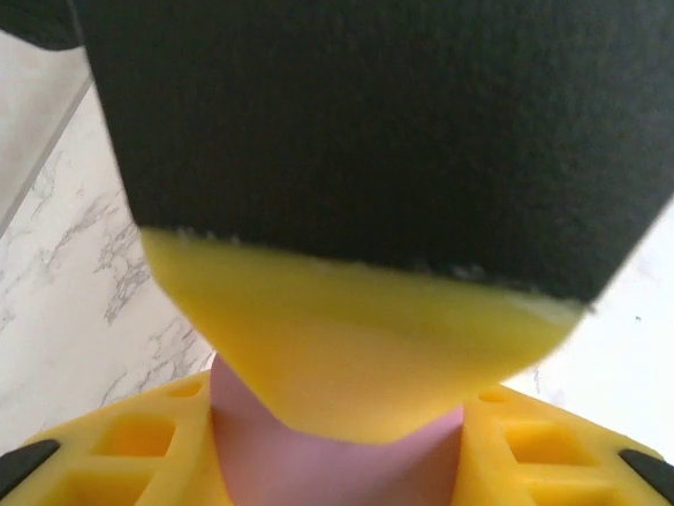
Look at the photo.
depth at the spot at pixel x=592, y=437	6 centimetres
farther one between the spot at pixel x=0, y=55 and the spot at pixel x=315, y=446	the spot at pixel x=0, y=55
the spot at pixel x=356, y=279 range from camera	4 centimetres
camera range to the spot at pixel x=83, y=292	41 centimetres
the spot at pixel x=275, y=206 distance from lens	4 centimetres
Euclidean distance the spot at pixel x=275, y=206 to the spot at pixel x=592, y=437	6 centimetres
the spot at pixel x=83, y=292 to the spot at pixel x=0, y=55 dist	26 centimetres
